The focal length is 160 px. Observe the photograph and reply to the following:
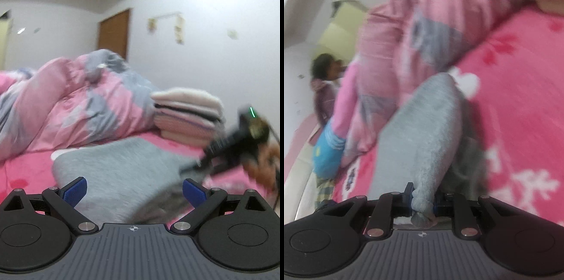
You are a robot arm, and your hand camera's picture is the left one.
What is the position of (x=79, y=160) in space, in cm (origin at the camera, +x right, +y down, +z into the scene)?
(-11.4, 3.9, 28.8)

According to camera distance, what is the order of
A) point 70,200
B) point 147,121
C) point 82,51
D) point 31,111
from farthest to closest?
point 82,51 > point 147,121 > point 31,111 > point 70,200

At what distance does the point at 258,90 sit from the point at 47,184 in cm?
155.7

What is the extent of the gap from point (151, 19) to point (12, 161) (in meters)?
2.178

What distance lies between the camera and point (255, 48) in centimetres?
100.3

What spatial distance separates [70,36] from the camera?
2.132 meters

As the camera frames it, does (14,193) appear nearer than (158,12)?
Yes

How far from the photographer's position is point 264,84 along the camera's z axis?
1.030 metres

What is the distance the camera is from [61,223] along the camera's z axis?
0.195 feet

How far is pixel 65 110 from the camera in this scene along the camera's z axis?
54.4 cm

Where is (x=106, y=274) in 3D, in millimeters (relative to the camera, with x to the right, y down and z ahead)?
(-10, 42, 37)

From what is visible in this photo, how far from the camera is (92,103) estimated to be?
1.921 ft

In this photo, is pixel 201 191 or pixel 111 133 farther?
pixel 111 133

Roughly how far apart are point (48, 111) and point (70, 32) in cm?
250.2

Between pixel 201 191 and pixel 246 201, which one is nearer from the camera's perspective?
pixel 246 201

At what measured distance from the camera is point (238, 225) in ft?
0.184

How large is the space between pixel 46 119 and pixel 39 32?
2.363 meters

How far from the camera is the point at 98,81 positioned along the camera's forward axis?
27.43 inches

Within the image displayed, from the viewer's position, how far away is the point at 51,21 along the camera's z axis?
1.779 m

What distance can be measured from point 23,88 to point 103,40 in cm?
256.2

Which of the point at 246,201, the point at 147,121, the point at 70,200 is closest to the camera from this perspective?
the point at 246,201

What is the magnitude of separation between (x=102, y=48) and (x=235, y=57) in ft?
7.124

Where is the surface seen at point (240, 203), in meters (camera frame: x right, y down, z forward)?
(0.057, 0.036, 0.073)
